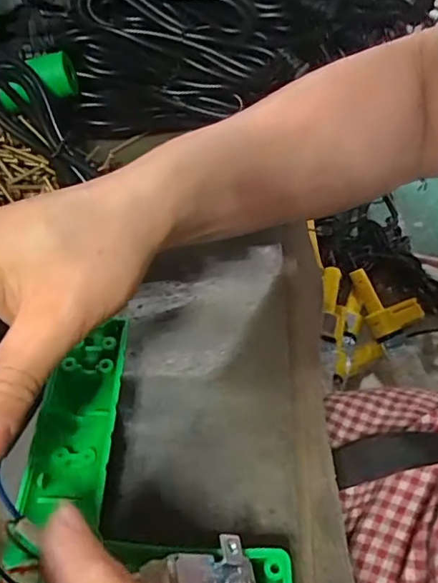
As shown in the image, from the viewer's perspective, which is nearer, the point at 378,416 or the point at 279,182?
the point at 279,182

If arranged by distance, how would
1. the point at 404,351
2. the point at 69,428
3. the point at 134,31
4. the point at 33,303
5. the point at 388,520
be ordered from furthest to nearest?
the point at 404,351 → the point at 134,31 → the point at 388,520 → the point at 69,428 → the point at 33,303

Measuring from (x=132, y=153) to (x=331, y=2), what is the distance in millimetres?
198

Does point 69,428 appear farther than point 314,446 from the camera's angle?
No

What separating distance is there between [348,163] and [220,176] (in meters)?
0.08

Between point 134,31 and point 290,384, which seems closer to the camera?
point 290,384

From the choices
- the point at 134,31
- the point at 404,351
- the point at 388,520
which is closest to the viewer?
the point at 388,520

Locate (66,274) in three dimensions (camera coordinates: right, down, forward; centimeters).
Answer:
(-5.2, -0.6, 17.7)

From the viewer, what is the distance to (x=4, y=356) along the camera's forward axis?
17.5 cm

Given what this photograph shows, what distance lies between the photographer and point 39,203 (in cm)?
18.1

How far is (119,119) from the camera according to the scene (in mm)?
408

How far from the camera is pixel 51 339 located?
177 mm

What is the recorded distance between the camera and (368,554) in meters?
0.35

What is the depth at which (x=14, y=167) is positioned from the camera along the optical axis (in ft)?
1.17

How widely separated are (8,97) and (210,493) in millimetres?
295

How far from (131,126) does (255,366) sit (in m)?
0.24

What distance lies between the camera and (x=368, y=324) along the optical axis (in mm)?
1149

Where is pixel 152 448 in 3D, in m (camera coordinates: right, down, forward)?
(-0.032, 0.074, 0.259)

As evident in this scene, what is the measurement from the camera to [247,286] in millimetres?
326

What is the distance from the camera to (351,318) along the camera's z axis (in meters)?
1.16

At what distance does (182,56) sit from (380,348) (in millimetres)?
937

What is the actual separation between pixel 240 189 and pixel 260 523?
0.14 m

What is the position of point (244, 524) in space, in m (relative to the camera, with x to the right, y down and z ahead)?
(0.010, 0.099, 0.238)
